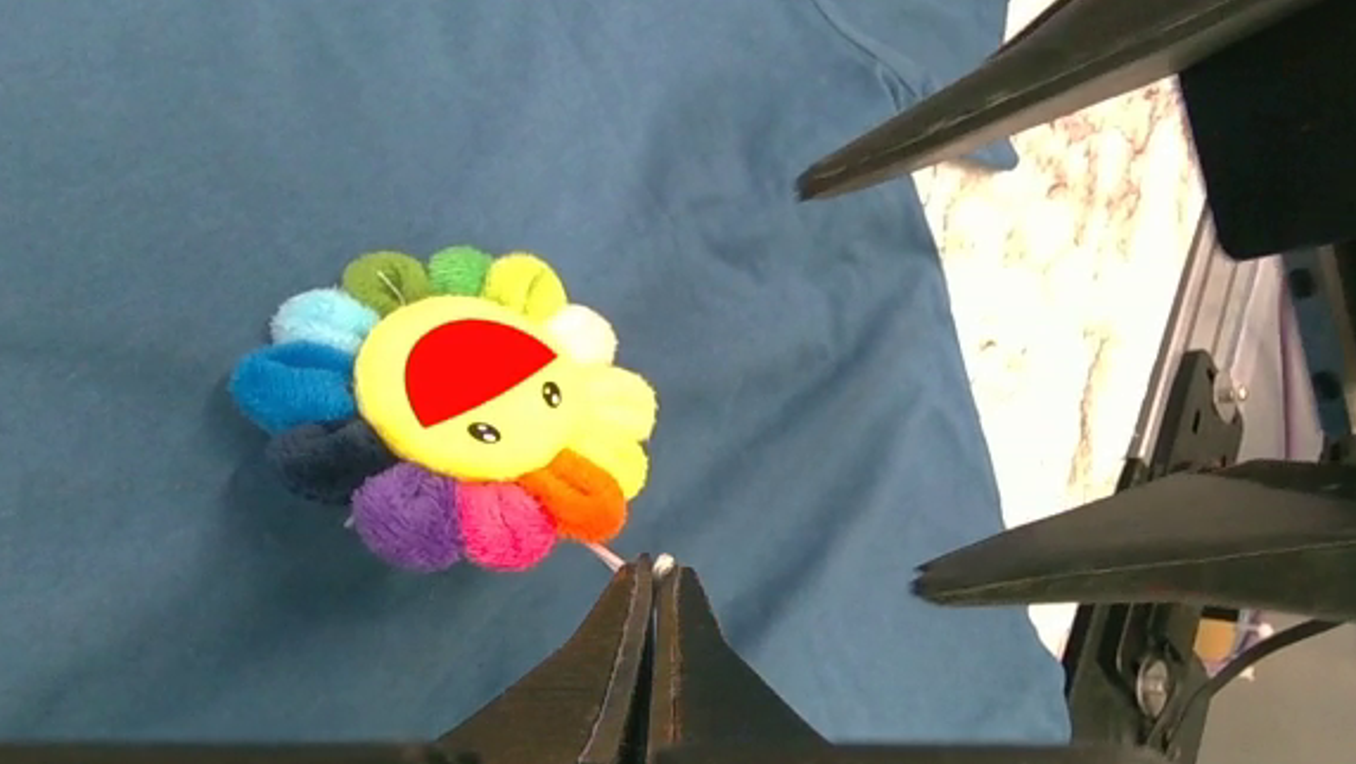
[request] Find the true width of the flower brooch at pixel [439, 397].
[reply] Roughly 0.073 m.
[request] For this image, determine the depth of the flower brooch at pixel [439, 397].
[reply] Approximately 0.157 m.
